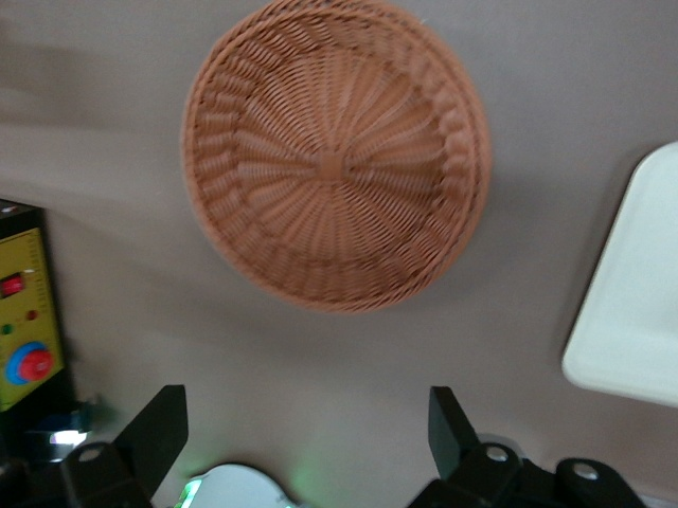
- how far away is the spot at x=231, y=380 from the camera in this shot
Measure in m. A rough figure will do.
- Estimated at 0.58m.
- Please estimate how far the spot at x=231, y=380 lies from the spot at x=609, y=431. Measure in m. A rough figure will do.
- Just about 0.48m.
- At what distance from the camera does the spot at x=304, y=121 appear (m)? A rough figure will do.
- Estimated at 0.41m.
- The spot at x=144, y=346 — depth (m)? A rough figure will do.
- Around 0.59m.
- Estimate the camera's range to the spot at x=641, y=398. Measure in m. A rough figure will do.
- Roughly 0.46m.
- How far off is the spot at x=452, y=186 from the spot at x=641, y=398 (m)? A rough figure will do.
- Around 0.33m.
- Does the spot at x=632, y=475 fall at a range of less than 0.2m from the camera?
- no
